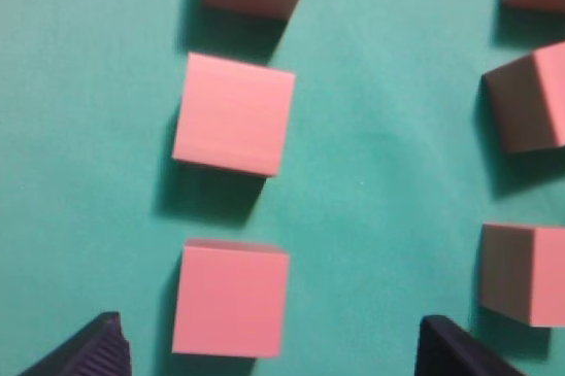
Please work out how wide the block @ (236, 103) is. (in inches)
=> 1.2 inches
